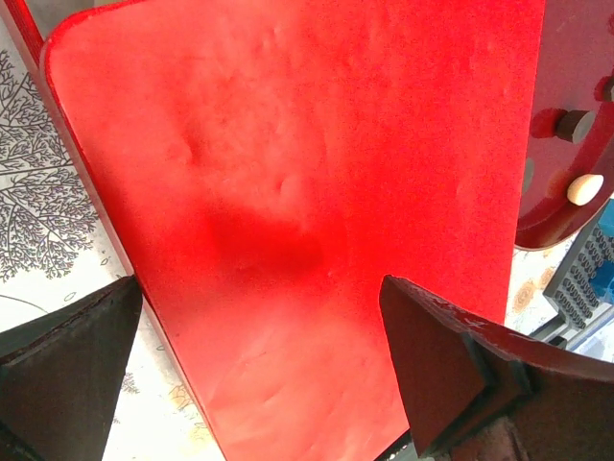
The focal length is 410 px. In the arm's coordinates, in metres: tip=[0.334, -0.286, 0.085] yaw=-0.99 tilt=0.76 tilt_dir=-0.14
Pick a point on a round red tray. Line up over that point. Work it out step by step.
Round red tray: pixel (589, 52)
Where the gripper would land: (264, 286)
Gap right in the image ~ 0.353 m
Gap up in the image ~ 0.102 m
Image right, in the arm's axes = (cos(yaw), sin(yaw)) = (cos(-0.99), sin(-0.99)) = (0.549, -0.836)
Image up, in the arm's axes = (-sin(yaw), cos(yaw)) = (0.836, 0.549)
Move = gap right * image right + gap up * image up = 0.353 * (0.549, -0.836) + 0.102 * (0.836, 0.549) = (0.279, -0.239) m
Target = tip + move = (0.334, -0.286) + (0.279, -0.239) = (0.613, -0.525) m
Distance to move = sqrt(0.279**2 + (-0.239)**2) = 0.367 m
Lined up before the move (within 0.02 m)? 0.367 >= 0.02, so no
